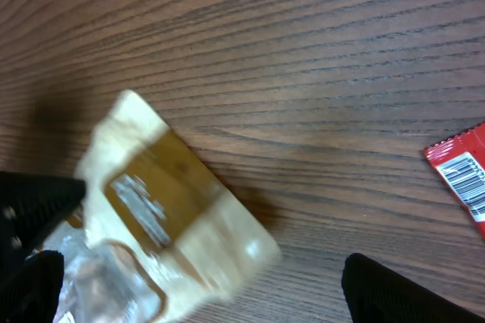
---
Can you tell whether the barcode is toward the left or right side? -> right
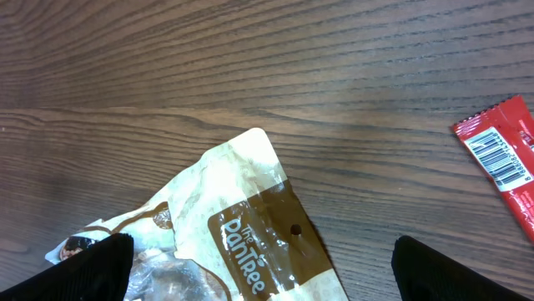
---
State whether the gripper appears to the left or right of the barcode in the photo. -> left
